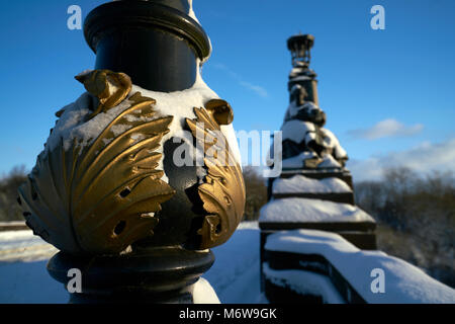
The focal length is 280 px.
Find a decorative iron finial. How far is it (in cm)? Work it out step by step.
Pixel: (300, 49)
Edge pixels: (299, 66), (301, 34)
Span in pixels = √((301 − 299)² + (66 − 34)²) = 32 px
Actual span ≈ 49.0 cm
Distance from the camera = focal length × actual span / span in pixels = 280 × 49.0 / 32 = 428.8 cm
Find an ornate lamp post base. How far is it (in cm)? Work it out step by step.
Pixel: (134, 275)
Edge pixels: (54, 277), (207, 269)
Span in pixels = √((207 − 54)² + (277 − 269)²) = 153 px
Actual span ≈ 27.6 cm
Distance from the camera = focal length × actual span / span in pixels = 280 × 27.6 / 153 = 50.5 cm
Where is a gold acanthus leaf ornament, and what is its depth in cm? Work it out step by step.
Pixel: (100, 178)
Edge pixels: (62, 249), (147, 97)
Span in pixels = √((147 − 62)² + (249 − 97)²) = 174 px
Actual span ≈ 30.6 cm
Distance from the camera = focal length × actual span / span in pixels = 280 × 30.6 / 174 = 49.2 cm
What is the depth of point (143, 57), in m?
0.591
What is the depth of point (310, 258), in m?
1.653
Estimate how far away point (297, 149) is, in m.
2.888
